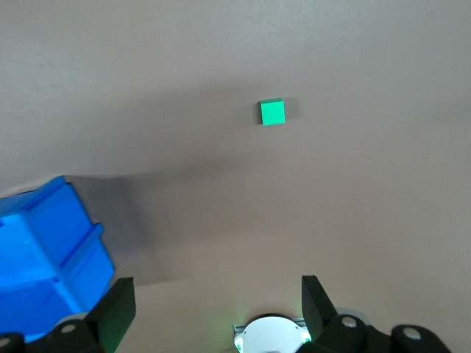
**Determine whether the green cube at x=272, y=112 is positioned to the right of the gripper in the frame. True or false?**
True.

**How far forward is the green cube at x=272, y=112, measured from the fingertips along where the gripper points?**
Roughly 302 millimeters ahead of the tips.

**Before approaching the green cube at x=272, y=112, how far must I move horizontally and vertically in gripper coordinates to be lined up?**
You'd move 69 millimeters right and 129 millimeters up.

